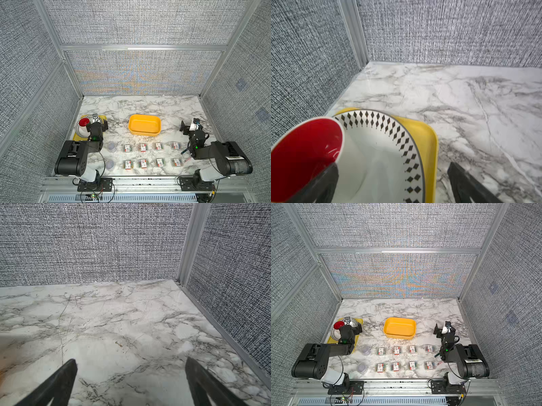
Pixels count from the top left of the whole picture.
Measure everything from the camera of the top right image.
closest to end effector among the patterned plate at <380, 158> and the yellow tray at <429, 139>	the patterned plate
